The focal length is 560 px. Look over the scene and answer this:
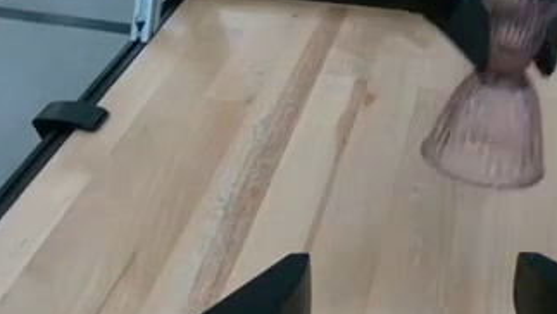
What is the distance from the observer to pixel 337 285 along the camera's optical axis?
1.175 feet

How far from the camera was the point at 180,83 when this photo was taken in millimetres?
531

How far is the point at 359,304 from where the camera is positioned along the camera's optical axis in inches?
13.60

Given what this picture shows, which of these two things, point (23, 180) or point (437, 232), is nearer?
point (437, 232)

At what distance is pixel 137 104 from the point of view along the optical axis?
517mm

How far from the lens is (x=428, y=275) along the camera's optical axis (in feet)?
1.160

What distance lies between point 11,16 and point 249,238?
86.25 inches

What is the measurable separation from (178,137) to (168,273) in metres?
0.134

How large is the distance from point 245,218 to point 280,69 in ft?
0.585

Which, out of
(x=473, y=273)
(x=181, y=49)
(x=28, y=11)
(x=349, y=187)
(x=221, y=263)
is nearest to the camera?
(x=473, y=273)

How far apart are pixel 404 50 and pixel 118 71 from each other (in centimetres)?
27.4

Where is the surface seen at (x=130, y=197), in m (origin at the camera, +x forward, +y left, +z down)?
(0.436, 0.109, 0.031)

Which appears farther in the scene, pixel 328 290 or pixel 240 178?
pixel 240 178

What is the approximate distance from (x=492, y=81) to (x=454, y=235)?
0.438 ft

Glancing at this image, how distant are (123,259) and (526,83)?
28.3 cm

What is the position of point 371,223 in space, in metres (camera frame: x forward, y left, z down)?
(0.390, -0.067, 0.047)

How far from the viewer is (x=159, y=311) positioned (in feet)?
1.187

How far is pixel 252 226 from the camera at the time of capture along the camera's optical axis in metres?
0.401

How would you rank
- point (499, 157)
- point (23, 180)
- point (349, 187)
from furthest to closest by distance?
1. point (23, 180)
2. point (349, 187)
3. point (499, 157)

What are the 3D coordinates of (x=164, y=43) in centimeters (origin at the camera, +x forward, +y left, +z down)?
(58.2, 11.0, -11.2)

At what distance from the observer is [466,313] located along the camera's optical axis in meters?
0.331

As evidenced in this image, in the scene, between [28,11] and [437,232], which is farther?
[28,11]

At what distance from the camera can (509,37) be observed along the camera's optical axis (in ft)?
0.870
